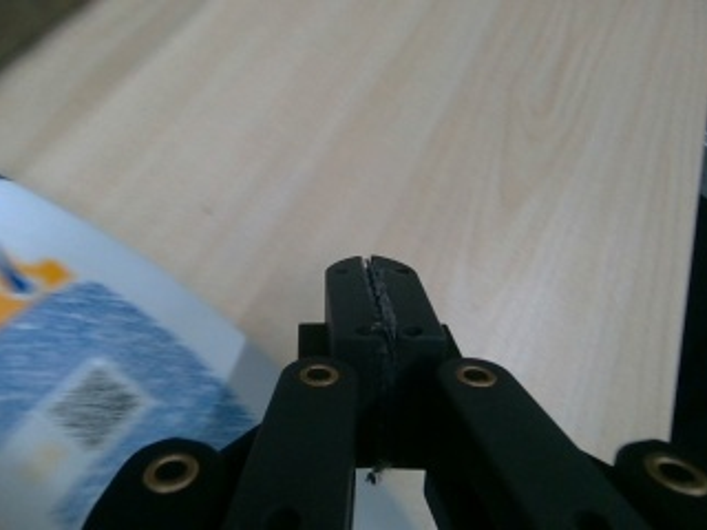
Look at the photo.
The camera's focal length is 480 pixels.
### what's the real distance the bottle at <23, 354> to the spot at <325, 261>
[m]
0.087m

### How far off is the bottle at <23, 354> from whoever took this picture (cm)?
9.1cm

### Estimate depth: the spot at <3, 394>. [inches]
3.5in

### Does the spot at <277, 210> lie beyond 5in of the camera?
Yes

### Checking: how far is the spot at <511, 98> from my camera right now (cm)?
20.4cm

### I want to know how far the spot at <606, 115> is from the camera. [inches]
8.3in

